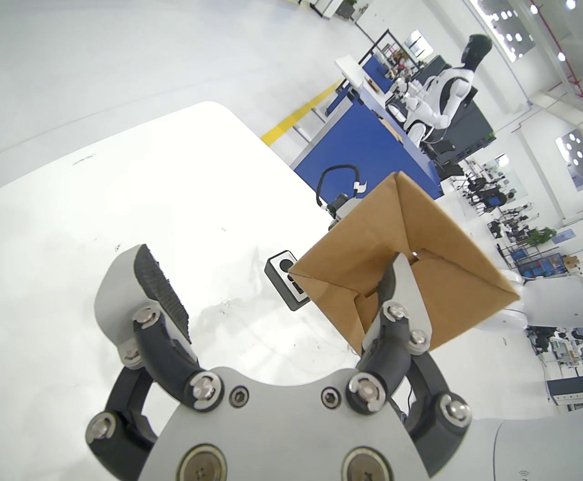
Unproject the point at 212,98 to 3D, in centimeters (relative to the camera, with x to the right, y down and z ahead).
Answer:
(-55.0, -114.0, 164.1)

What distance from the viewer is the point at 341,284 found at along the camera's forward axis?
13.2cm

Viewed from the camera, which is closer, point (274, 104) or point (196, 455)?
point (196, 455)

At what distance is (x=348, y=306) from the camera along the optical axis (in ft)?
0.432

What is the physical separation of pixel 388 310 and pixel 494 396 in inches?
159.74

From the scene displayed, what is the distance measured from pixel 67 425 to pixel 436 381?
0.317 m

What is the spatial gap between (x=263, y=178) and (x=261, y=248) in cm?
18.7

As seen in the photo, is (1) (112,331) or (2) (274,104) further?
(2) (274,104)

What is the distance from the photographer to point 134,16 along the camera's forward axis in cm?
153.1

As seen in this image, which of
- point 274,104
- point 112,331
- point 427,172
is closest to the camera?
point 112,331

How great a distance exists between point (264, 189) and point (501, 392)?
4.263 metres

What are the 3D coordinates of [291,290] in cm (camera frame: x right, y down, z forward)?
(0.8, 5.0, 24.5)

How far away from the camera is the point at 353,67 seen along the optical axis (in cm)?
195.1

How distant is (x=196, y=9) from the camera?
84.02 inches

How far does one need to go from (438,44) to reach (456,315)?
714.0 cm

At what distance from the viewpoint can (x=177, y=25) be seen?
1.804 m

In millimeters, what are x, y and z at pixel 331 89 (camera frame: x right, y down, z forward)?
(745, -2468, 3347)

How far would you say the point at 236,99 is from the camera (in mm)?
1815

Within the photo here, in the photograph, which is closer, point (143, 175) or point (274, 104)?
point (143, 175)

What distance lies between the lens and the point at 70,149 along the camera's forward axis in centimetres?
91.1

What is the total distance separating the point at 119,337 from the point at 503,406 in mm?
4388

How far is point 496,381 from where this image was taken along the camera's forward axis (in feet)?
8.824

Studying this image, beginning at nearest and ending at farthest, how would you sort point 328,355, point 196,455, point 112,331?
1. point 196,455
2. point 112,331
3. point 328,355
